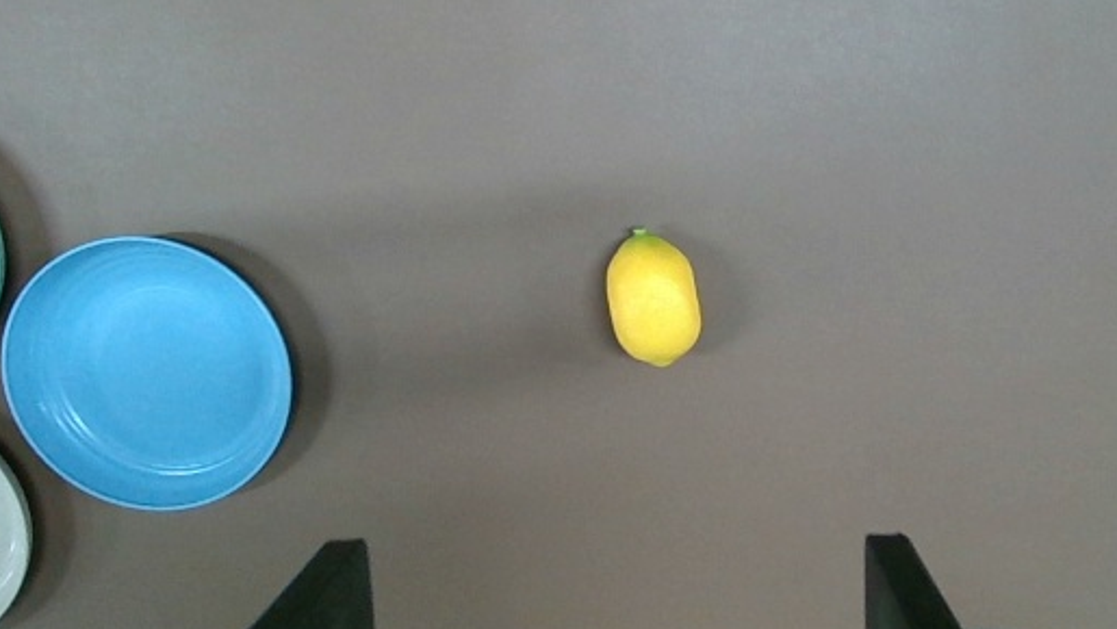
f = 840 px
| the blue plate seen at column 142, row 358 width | 0.19m |
